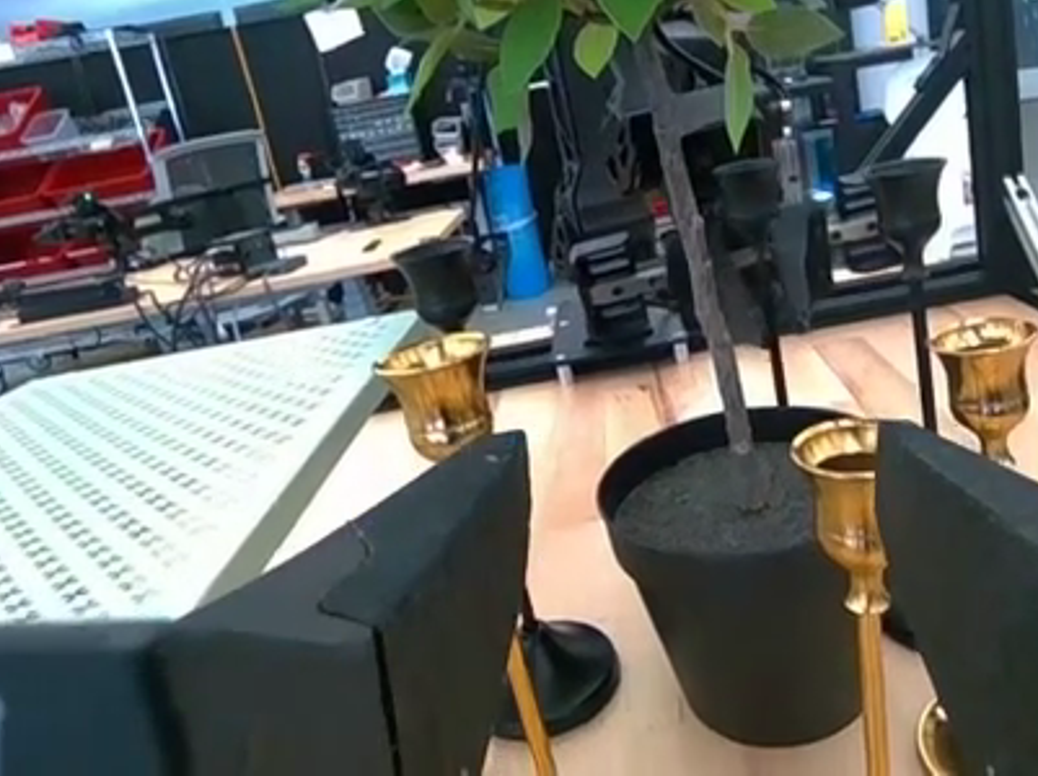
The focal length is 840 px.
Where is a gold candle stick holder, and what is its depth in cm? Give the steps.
Location: (979, 350)
Endpoints: (974, 432), (987, 319)
Size in the image = √((987 − 974)² + (432 − 319)²) = 114 px
Physical size ≈ 3.6 cm
Distance = focal length × physical size / size in the image = 840 × 3.6 / 114 = 26.5 cm
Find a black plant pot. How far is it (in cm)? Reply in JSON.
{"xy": [757, 629], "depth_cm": 29.2}
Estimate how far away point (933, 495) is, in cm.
8.8
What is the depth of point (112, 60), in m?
4.384
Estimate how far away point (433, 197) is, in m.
4.538
